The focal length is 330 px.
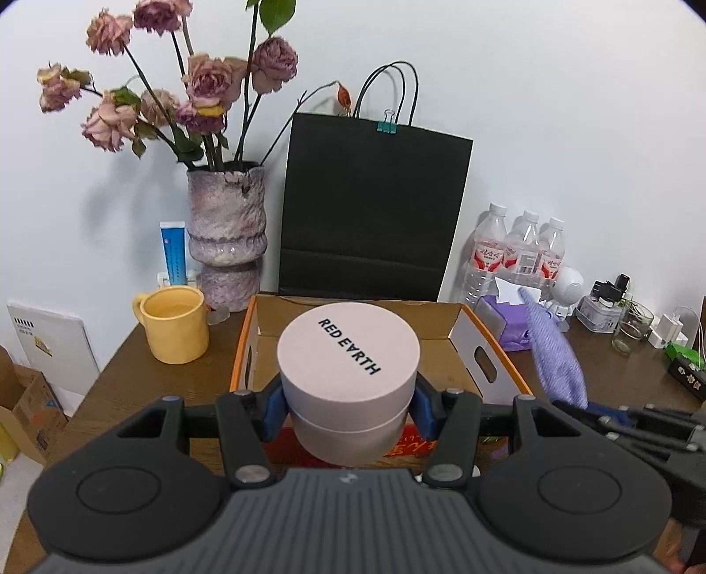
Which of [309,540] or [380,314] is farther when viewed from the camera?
[380,314]

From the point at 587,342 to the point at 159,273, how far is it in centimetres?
94.0

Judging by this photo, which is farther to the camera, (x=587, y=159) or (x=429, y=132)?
(x=587, y=159)

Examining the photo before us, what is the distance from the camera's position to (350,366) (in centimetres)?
11.1

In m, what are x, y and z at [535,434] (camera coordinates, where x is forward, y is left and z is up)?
(0.070, -0.047, -0.035)

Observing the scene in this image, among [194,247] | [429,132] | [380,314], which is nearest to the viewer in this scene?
[380,314]

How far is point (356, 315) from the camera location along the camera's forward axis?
0.438ft

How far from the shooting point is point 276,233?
0.577 meters

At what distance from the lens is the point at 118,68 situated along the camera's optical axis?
401 millimetres

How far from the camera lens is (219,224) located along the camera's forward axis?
0.448 metres

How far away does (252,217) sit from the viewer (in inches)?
18.71

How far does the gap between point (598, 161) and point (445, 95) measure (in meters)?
0.375

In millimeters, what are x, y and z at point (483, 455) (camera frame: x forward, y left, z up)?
(333, -157, -187)

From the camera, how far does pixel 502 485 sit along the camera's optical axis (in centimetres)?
5.2

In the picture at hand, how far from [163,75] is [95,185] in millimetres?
277

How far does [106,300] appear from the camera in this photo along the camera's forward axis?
64.7 cm

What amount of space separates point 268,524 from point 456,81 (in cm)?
61.4

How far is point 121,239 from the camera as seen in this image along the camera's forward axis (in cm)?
57.8

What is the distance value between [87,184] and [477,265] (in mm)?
822

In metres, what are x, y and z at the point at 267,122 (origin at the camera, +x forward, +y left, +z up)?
(0.489, 0.140, 0.293)

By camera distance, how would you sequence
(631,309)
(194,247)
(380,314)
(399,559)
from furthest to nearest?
(631,309), (194,247), (380,314), (399,559)

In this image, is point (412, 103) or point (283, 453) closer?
point (283, 453)

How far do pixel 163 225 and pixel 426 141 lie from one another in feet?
1.412
